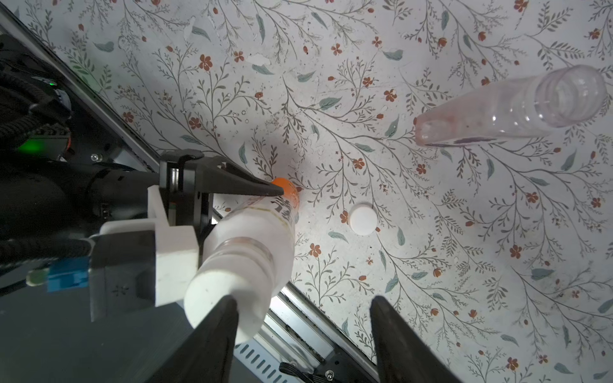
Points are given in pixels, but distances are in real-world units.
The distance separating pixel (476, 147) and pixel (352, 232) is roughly 8 inches.
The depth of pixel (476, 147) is 12 inches.
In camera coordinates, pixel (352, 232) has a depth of 12 inches.
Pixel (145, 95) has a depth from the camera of 12 inches.
